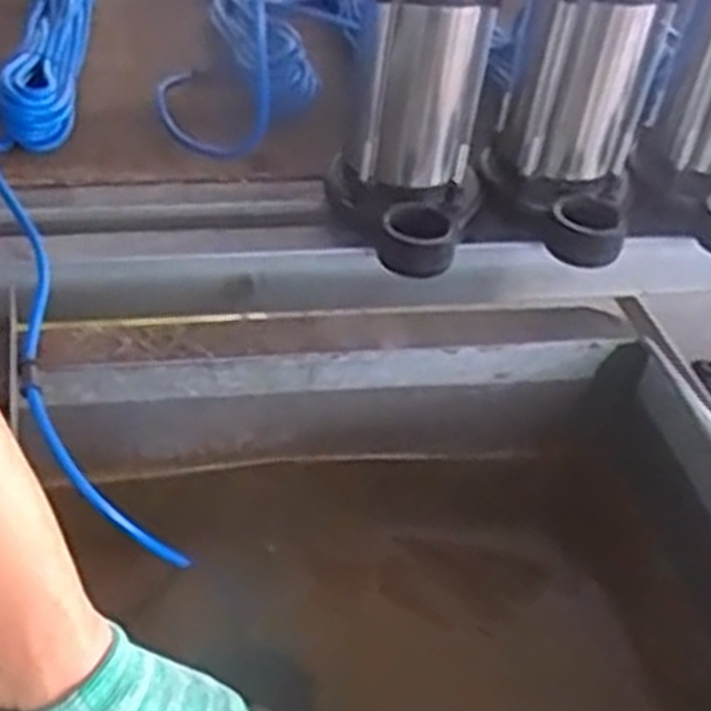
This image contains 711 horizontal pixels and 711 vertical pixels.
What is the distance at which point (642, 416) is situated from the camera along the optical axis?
741mm

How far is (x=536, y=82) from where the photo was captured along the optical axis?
0.80 meters

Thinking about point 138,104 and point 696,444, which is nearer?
point 696,444

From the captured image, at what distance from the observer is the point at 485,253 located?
80.4 cm

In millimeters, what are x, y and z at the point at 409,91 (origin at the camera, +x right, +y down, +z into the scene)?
(36, -184, 755)

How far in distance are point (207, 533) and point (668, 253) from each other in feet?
1.38

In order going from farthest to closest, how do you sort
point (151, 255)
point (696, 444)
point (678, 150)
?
point (678, 150) > point (151, 255) > point (696, 444)

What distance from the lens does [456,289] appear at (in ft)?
2.69

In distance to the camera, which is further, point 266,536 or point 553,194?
point 553,194

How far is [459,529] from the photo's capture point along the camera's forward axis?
763 mm

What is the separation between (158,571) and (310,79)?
1.572ft

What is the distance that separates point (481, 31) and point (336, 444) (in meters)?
0.30

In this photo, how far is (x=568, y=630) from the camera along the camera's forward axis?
0.72 meters

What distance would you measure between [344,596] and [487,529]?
0.13m

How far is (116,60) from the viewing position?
3.249 ft

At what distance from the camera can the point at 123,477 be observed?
27.93 inches

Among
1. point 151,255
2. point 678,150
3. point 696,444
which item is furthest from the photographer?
point 678,150

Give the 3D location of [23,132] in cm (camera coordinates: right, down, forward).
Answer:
(-27.1, -17.9, 83.2)

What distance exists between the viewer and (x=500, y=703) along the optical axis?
67.2 centimetres

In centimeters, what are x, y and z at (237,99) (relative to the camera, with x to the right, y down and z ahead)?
(-10.8, -22.5, 93.4)

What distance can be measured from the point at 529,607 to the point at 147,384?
1.029 feet

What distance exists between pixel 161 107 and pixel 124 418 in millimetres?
332

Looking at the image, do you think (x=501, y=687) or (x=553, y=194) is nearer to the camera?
(x=501, y=687)
